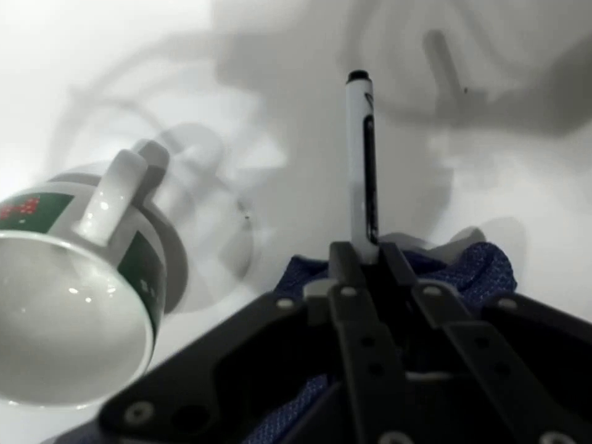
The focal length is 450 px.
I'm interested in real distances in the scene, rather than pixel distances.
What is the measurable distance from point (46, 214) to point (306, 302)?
0.155 meters

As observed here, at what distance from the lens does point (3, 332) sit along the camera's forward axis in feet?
0.844

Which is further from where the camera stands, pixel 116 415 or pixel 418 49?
pixel 418 49

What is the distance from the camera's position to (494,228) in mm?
328

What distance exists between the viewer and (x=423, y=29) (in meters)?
0.261

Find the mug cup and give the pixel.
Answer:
[37,320]

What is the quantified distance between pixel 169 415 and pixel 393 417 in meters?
0.040

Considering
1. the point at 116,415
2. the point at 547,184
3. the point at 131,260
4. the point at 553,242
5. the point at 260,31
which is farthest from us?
the point at 553,242

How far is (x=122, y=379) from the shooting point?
256 millimetres

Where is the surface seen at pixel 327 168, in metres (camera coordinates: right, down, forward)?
(0.020, -0.035, 0.296)

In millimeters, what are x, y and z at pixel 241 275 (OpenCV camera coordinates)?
(-40, 40, 330)

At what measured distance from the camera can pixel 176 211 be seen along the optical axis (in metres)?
0.301

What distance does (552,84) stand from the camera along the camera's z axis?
0.281 meters

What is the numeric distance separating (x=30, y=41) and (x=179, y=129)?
9.2 cm

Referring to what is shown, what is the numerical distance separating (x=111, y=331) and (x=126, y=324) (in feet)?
0.036

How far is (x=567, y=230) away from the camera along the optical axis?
0.334 m

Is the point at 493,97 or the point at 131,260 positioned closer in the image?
the point at 131,260

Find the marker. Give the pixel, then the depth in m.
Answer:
[362,166], 0.162 m

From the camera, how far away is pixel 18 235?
20.0cm
